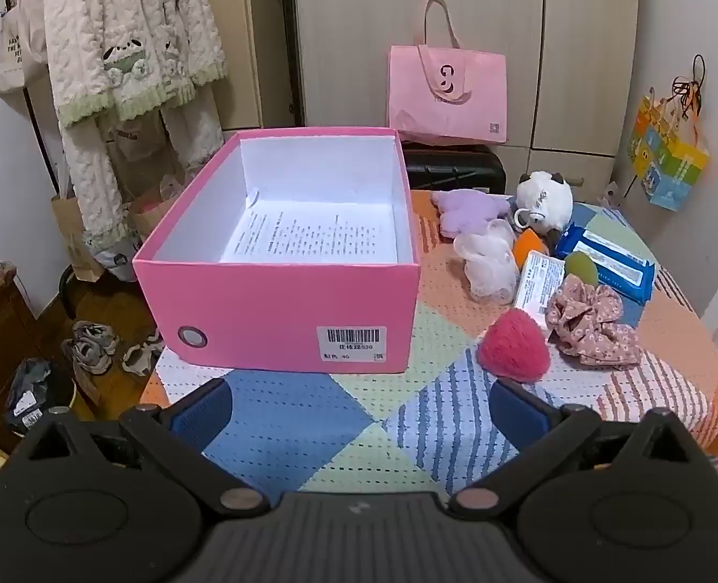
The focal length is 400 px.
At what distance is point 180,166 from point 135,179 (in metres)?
0.28

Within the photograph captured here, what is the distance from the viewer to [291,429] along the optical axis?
0.921 ft

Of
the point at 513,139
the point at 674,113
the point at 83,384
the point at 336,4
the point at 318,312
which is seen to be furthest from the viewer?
the point at 513,139

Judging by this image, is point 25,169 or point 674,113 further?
point 25,169

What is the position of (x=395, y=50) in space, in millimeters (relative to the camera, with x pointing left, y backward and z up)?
(-98, -923, 633)

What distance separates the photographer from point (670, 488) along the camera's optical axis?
1.99 inches

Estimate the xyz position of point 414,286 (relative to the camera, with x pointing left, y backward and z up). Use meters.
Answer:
(-0.035, -0.258, 0.003)

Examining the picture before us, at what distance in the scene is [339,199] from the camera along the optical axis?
52.3 cm

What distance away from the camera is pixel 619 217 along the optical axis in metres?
0.53

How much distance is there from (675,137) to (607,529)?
3.398 feet

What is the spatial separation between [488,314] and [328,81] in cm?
92.1

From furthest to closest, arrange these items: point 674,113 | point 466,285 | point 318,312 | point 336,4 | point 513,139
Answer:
point 513,139 > point 336,4 > point 674,113 > point 466,285 > point 318,312

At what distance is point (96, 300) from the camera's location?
4.446 ft

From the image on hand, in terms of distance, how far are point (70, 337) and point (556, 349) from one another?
1.51 m

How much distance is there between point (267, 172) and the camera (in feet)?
1.65

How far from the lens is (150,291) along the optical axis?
0.27 metres

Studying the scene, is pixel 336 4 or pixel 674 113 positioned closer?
pixel 674 113

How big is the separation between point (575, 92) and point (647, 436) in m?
1.29

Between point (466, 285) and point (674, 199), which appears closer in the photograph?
point (466, 285)

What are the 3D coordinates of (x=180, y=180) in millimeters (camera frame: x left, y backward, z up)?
(556, -1139, 347)

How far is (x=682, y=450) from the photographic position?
0.06 metres

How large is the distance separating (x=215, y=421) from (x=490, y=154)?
1.07 meters

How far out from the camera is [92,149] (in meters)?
0.75
